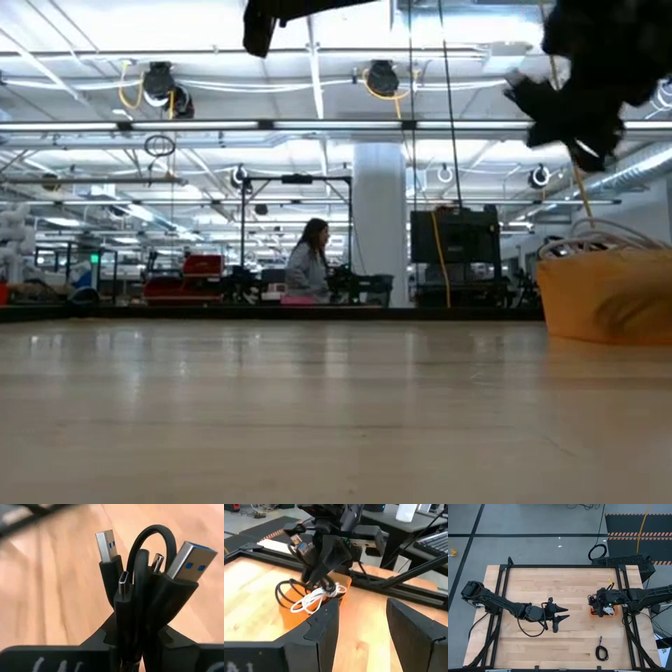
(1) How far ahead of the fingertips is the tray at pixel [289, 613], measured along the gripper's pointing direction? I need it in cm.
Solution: 20.9
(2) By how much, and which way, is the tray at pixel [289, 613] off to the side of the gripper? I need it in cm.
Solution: left: 12.8
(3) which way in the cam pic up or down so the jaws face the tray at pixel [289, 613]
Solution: down
